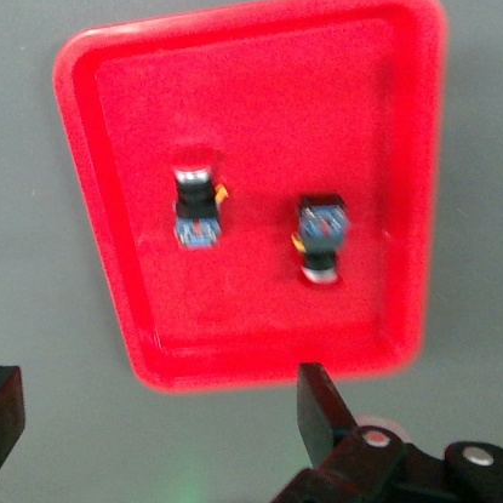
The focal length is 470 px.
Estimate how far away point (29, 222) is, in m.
0.402
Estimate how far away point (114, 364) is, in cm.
47.0
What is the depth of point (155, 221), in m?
0.396
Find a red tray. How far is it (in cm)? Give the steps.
Location: (307, 93)
Edges: (92, 223), (436, 169)
Apparent size = sqrt((436 - 92)^2 + (223 - 169)^2) = 348 px
Real size: about 26.3 cm
Distance = focal length * real size / apparent size = 470 * 26.3 / 348 = 35.5 cm
